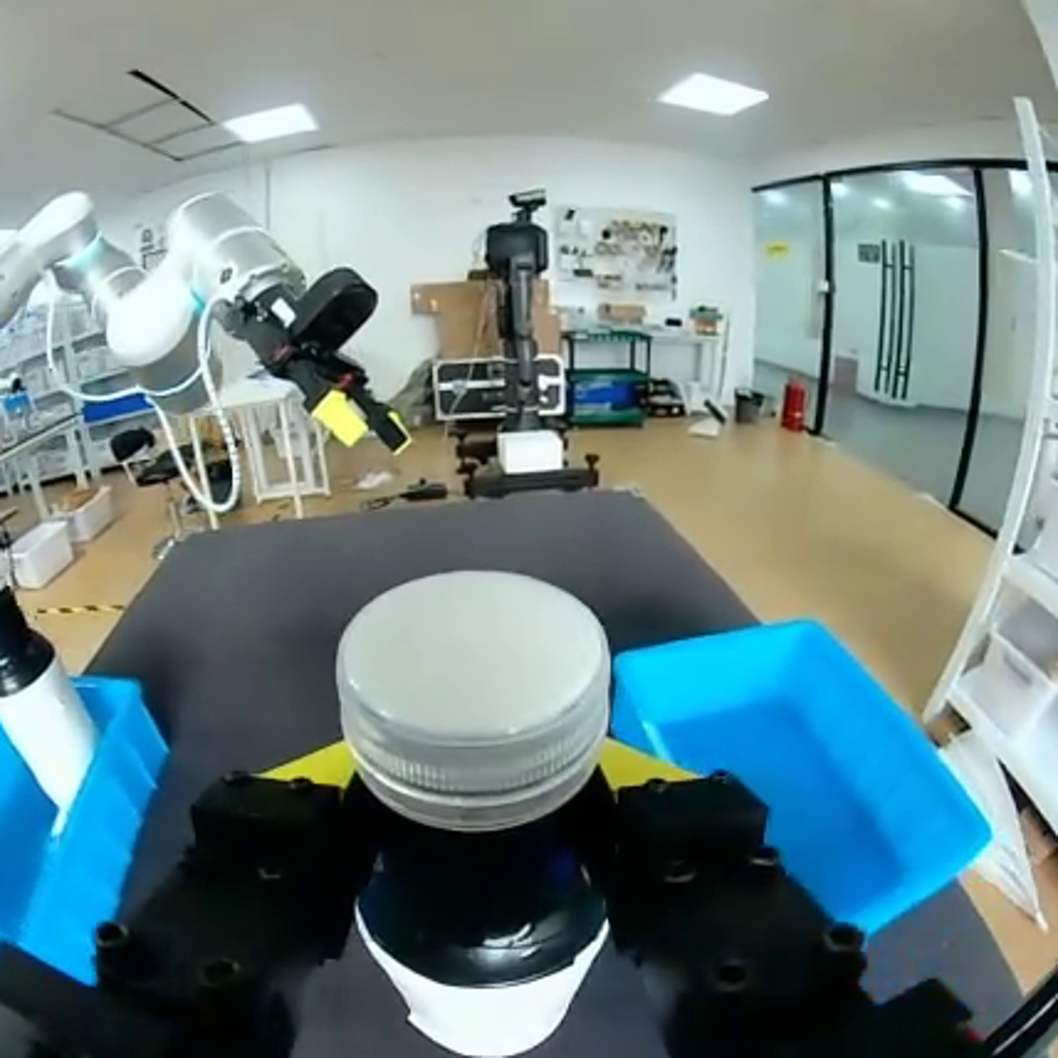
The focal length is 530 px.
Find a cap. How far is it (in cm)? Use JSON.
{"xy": [473, 671], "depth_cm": 8.1}
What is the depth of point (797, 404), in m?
3.80
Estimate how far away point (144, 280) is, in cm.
40.6
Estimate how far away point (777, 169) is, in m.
3.35
